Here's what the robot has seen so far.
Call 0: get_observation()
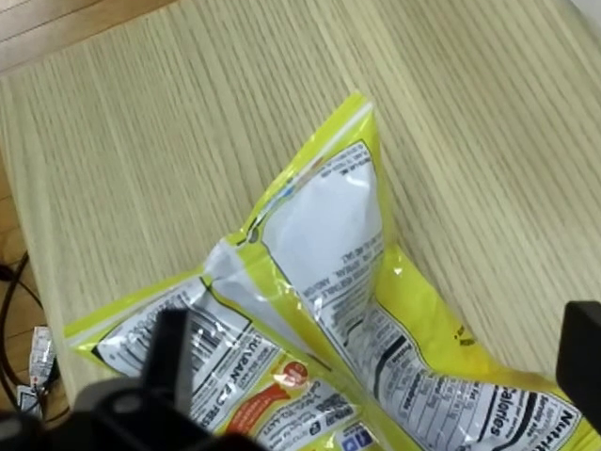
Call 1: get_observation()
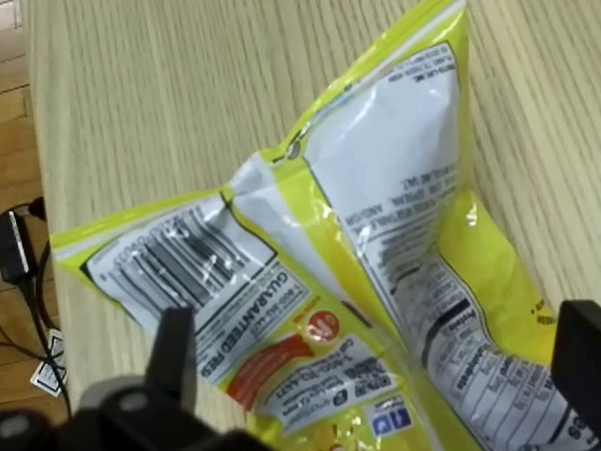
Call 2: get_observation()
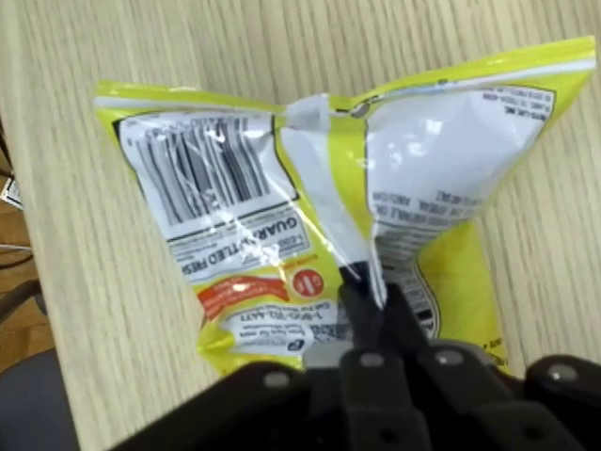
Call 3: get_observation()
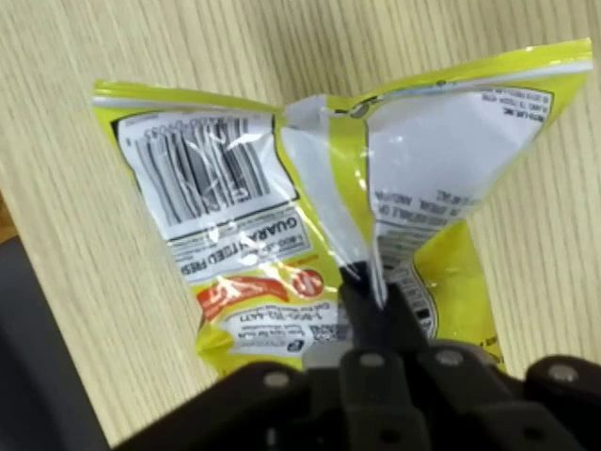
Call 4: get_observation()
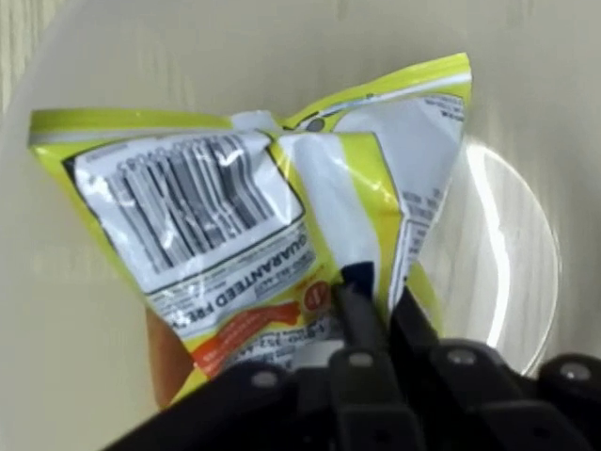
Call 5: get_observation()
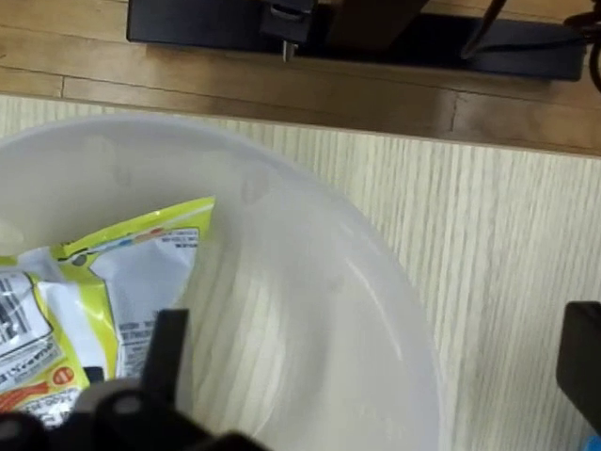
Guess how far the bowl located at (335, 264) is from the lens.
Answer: About 11.7 in from the camera.
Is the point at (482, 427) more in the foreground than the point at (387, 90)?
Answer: Yes
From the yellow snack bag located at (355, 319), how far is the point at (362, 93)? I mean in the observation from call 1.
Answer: I'd say 2.1 in.
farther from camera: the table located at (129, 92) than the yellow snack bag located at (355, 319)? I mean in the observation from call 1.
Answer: Yes
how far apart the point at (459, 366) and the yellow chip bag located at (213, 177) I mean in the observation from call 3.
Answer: Straight line: 2.7 in.
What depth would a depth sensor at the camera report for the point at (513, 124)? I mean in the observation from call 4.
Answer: Roughly 9.1 in.
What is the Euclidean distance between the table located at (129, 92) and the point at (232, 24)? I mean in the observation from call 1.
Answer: That's roughly 1.9 in.
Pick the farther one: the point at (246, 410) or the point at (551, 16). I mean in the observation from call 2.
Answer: The point at (551, 16), by depth.
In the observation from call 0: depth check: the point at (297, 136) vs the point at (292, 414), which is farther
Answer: That's the point at (297, 136).
